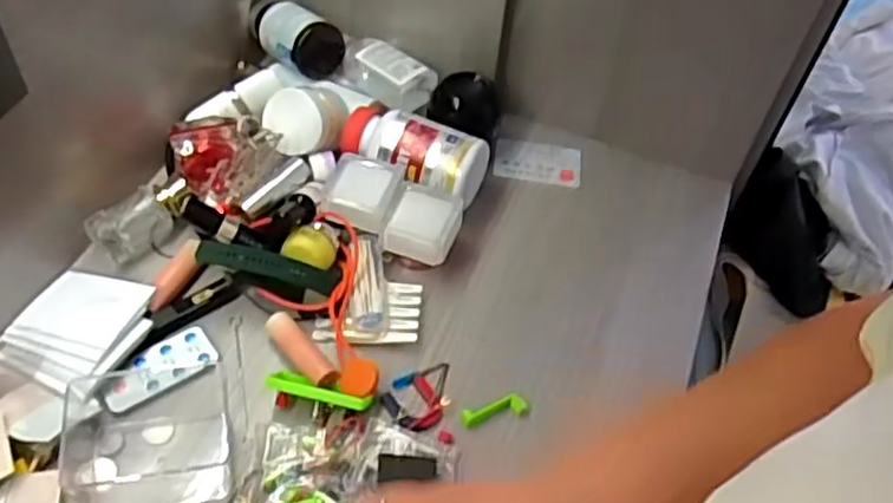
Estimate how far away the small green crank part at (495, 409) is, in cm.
59.0
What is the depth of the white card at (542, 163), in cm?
77.2
